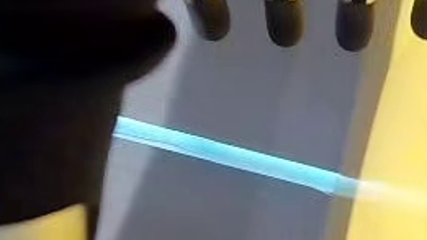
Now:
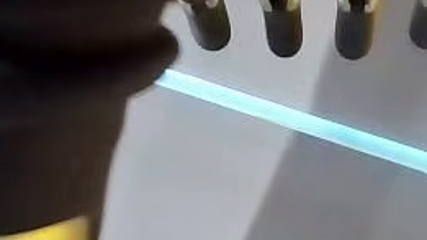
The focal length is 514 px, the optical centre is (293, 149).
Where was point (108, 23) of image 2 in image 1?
on the gripper
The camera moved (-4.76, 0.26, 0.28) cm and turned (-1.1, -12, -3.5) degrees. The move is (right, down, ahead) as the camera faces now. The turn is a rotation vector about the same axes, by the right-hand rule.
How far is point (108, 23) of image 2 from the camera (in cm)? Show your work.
Same point in image 1: it moves with the camera, so can't triangulate
Depth by eye ≈ 6.6 cm
